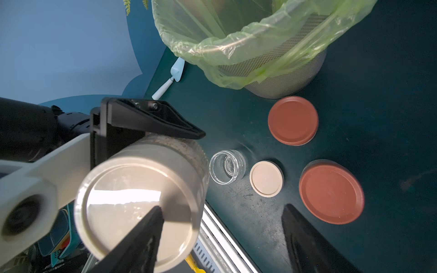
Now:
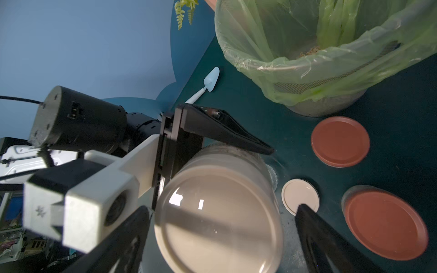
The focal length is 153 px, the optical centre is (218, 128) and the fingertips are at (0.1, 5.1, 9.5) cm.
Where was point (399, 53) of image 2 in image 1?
[325, 27]
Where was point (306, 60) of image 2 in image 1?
[231, 38]
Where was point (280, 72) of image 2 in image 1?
[209, 53]
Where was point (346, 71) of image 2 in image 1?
[272, 48]
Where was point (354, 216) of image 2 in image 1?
[306, 189]
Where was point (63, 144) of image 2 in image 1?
out of view
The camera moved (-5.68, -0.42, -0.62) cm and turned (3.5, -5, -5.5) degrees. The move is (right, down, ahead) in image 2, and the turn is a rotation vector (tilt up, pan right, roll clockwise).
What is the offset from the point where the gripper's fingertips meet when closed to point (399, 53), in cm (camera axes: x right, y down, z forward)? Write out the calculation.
Same point in image 1: (325, 27)
Lens distortion: small
Without the rotation = (325, 27) rotated by (-3.5, 5, 5.5) degrees = (351, 45)
Disparity in x = 351 − 399 = -48 px
Pixels from centre = 351 − 218 = 133 px
Depth = (focal length × move right − pixels from centre × move ahead) ÷ disparity = (153 × (-5.68) − 133 × (-0.62)) ÷ (-48) = (-869.04 − (-82.46)) ÷ (-48) = -786.58 ÷ (-48) = 16.4 cm
Right of the camera ≈ 19.5 cm
Down from the camera ≈ -7.4 cm
Offset = (right, down, depth) − fingertips = (19.5, -7.4, 16.4) − (0.1, 5.1, 9.5) = (19.4, -12.5, 6.9) cm
Between the fingers? no
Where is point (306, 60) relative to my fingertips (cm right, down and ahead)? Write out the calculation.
Same point in image 1: (231, 38)
Lens distortion: small
Without the rotation = (231, 38) rotated by (-3.5, 5, 5.5) degrees = (252, 51)
Disparity in x = 252 − 306 = -54 px
Pixels from centre = 252 − 218 = 34 px
Depth = (focal length × move right − pixels from centre × move ahead) ÷ disparity = (153 × (-5.68) − 34 × (-0.62)) ÷ (-54) = (-869.04 − (-21.08)) ÷ (-54) = -847.96 ÷ (-54) = 15.7 cm
Right of the camera ≈ 9.0 cm
Down from the camera ≈ -6.5 cm
Offset = (right, down, depth) − fingertips = (9.0, -6.5, 15.7) − (0.1, 5.1, 9.5) = (8.9, -11.6, 6.2) cm
Between the fingers? no
